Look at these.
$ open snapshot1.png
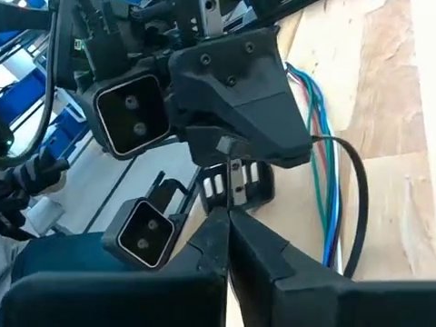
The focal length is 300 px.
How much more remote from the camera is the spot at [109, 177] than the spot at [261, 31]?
That's about 234 centimeters.
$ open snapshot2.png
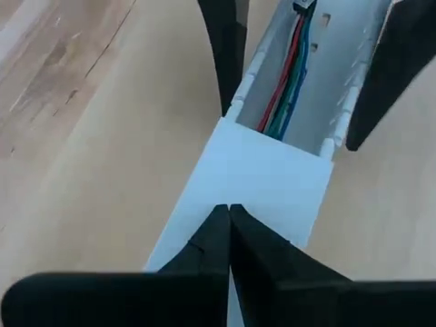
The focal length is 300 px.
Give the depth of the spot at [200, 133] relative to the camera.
Depth: 15 centimeters.
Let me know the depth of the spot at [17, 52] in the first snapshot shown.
Depth: 310 centimeters.
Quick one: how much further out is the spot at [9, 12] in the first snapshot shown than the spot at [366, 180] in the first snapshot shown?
The spot at [9, 12] in the first snapshot shown is 31 centimeters farther back.
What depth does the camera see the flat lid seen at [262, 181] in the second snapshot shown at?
Roughly 11 centimeters.
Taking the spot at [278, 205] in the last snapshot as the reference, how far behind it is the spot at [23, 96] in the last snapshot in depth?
Just about 5 centimeters.
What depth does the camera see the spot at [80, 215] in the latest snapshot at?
13 centimeters from the camera.
